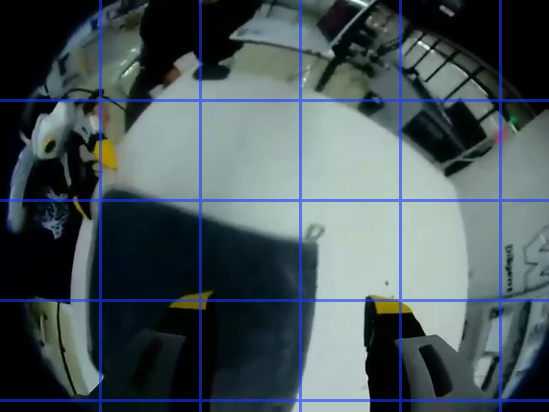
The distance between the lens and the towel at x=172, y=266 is 19.5 cm.
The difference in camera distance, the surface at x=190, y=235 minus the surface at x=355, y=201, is -11.8 cm.
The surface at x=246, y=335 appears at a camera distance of 19.4 cm.
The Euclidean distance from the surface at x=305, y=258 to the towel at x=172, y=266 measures 18.3 cm.
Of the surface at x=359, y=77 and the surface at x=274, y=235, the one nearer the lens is the surface at x=274, y=235.
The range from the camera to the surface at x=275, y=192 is 28.9 cm.
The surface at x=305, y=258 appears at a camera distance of 25.2 cm.
